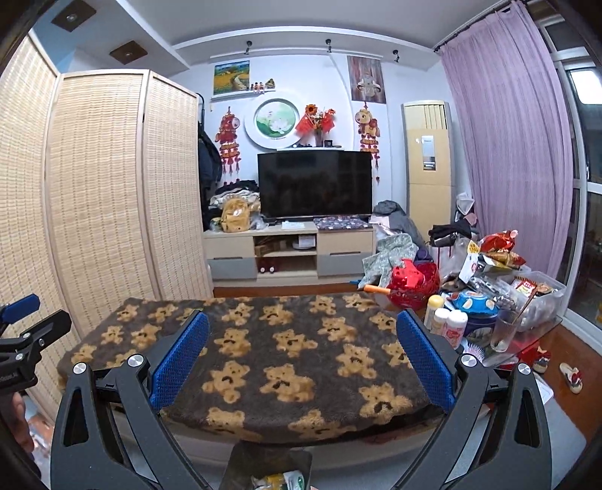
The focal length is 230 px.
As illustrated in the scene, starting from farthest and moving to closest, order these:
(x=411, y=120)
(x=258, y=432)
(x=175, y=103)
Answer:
(x=411, y=120)
(x=175, y=103)
(x=258, y=432)

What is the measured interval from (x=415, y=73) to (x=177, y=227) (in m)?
2.963

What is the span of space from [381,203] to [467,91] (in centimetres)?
154.0

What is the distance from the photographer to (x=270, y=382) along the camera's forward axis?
45.7 centimetres

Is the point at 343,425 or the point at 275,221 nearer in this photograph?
the point at 343,425

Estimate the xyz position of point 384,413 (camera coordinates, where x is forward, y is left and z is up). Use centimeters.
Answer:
(35.7, -16.9, -33.2)

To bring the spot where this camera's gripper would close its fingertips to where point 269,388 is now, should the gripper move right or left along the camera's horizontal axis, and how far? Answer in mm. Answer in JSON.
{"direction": "left", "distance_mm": 69}

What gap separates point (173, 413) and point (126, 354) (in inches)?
11.21

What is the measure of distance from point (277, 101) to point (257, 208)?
3.776ft

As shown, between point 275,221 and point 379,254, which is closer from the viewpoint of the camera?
point 379,254

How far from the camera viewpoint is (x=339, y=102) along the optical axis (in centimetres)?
205.8

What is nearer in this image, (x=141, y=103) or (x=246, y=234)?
(x=141, y=103)

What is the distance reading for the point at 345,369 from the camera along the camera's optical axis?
19.20 inches

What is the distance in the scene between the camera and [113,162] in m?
0.700

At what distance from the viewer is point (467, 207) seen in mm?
1768

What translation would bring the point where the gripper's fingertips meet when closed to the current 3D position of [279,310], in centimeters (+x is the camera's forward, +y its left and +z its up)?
(65.1, 7.4, -17.8)

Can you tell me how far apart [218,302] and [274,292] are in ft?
3.561

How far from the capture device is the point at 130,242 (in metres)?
0.837

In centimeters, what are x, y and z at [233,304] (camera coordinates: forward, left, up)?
(82.5, 25.0, -21.0)

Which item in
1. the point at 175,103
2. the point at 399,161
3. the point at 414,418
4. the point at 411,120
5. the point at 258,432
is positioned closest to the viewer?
the point at 258,432

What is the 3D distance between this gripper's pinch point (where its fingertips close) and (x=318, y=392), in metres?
0.402

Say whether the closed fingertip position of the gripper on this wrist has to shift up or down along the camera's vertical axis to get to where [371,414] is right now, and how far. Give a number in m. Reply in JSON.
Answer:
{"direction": "down", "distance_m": 0.292}

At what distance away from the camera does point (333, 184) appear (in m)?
2.120

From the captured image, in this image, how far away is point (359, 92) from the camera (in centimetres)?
202.5

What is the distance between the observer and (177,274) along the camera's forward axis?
3.726 feet

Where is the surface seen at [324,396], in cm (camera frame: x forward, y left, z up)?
(41.1, -4.9, -30.9)

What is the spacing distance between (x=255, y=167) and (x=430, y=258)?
1.834 m
